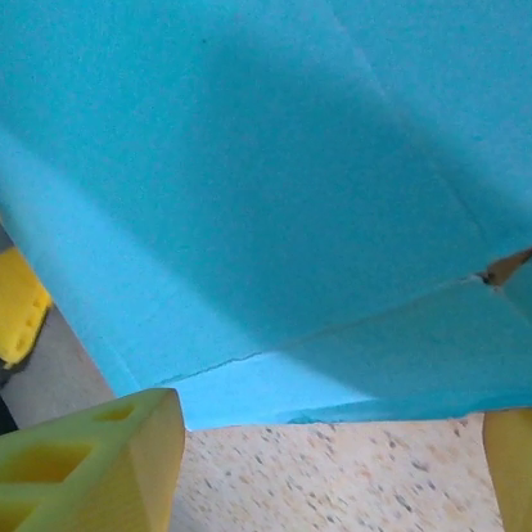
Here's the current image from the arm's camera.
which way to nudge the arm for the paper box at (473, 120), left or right Looks like right.
